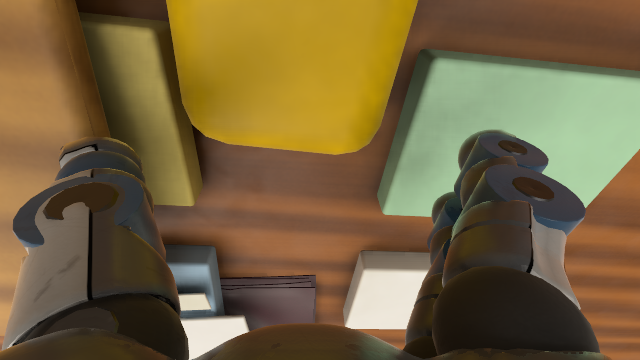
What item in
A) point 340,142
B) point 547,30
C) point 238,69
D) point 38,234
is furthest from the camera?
point 547,30

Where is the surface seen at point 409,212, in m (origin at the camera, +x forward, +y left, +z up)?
(0.185, -0.059, -0.021)

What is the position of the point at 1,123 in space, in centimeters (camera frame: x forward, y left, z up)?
(10.8, 12.2, 2.2)

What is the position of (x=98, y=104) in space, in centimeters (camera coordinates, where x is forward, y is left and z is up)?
(11.6, 9.2, 3.1)

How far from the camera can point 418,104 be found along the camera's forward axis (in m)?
0.141

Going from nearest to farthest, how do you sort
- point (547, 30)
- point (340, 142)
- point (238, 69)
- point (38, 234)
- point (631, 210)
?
point (38, 234)
point (238, 69)
point (340, 142)
point (547, 30)
point (631, 210)

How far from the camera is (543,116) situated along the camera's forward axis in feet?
0.480

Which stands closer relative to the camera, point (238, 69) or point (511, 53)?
point (238, 69)

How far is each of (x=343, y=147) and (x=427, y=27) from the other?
0.076m

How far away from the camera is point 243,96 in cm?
10.4

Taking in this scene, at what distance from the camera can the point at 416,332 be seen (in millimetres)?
77

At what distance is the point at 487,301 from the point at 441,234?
0.062m

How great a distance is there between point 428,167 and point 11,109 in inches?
7.46

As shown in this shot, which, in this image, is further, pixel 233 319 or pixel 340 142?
pixel 233 319

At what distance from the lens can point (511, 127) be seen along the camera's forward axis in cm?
14.9

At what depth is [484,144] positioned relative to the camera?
92 millimetres

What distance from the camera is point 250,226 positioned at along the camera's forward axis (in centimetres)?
21.7

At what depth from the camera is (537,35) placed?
0.143 meters

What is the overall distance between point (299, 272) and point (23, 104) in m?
0.210

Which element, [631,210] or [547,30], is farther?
[631,210]

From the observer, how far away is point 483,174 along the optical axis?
77 mm

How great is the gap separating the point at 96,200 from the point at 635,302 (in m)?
0.504

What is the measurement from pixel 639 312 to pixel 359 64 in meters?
0.481
